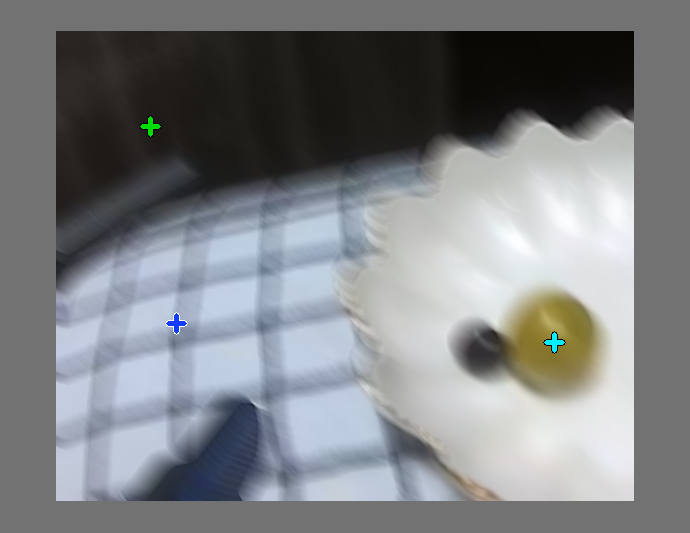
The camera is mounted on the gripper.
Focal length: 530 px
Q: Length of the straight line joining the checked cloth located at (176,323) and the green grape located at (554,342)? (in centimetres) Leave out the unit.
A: 24.8
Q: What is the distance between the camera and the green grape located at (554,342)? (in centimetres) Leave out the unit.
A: 24.6
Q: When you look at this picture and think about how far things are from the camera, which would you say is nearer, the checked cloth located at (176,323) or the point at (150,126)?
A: checked cloth located at (176,323)
